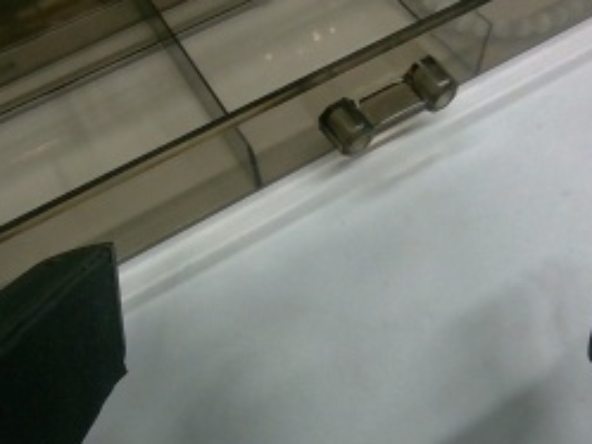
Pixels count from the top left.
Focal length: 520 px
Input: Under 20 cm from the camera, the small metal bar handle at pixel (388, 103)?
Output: yep
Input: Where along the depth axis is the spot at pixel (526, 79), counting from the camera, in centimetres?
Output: 15.0 cm
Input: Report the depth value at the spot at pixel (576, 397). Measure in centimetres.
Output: 10.6 cm
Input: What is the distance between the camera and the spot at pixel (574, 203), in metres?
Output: 0.129 m
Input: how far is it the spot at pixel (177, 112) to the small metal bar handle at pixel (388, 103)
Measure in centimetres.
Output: 6.4 cm
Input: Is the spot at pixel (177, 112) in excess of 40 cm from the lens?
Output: nope
